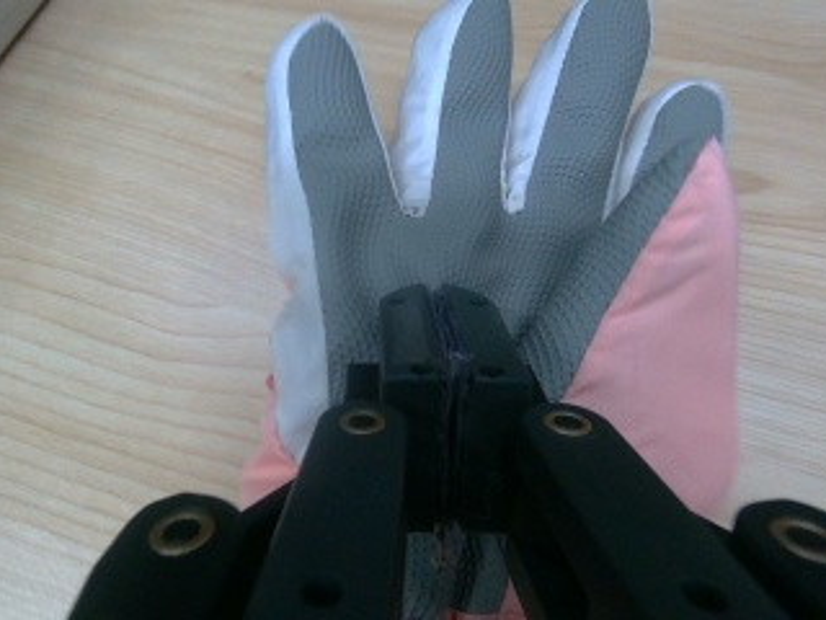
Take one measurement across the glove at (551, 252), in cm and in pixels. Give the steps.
Real size ~ 12.7 cm
Edges: (273, 245), (737, 258)
Size in pixels = sqrt((737 - 273)**2 + (258 - 245)**2) = 464 px
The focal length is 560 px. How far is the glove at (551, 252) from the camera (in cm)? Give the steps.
Depth = focal length * real size / size in pixels = 560 * 12.7 / 464 = 15.3 cm
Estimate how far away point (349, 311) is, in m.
0.120
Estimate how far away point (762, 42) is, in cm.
21.0
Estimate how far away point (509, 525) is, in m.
0.079
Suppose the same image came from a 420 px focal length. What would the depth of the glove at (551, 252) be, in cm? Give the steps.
Depth = focal length * real size / size in pixels = 420 * 12.7 / 464 = 11.5 cm
